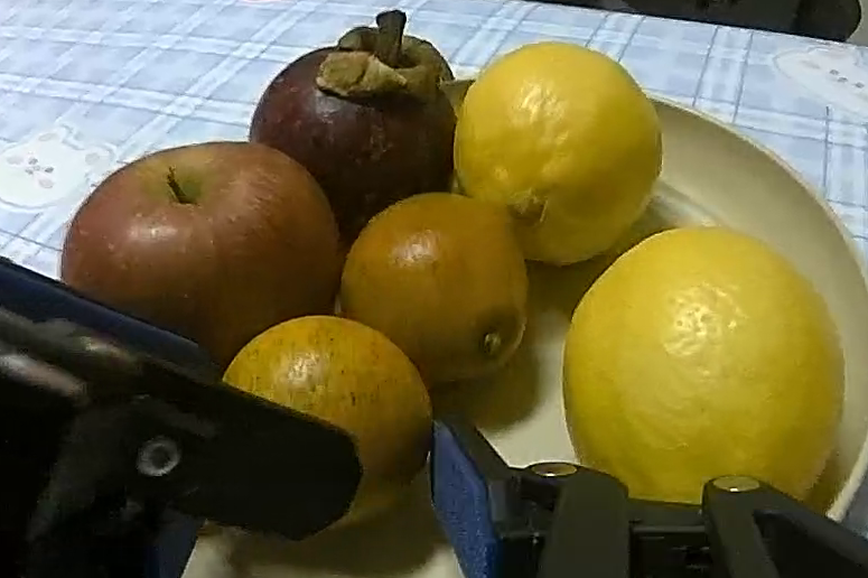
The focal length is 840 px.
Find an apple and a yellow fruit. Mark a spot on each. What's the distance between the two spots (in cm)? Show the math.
Apple: at (214, 243), depth ≈ 16.8 cm
Yellow fruit: at (706, 365), depth ≈ 12.3 cm
Gap across the image ≈ 8.5 cm
Depth gap = 16.8 - 12.3 = 4.5 cm
Distance = √(gap across the image² + depth gap²) = √(8.5² + 4.5²) = 9.6 cm
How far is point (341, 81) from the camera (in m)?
0.201
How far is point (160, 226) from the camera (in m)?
0.172
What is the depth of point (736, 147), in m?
0.208
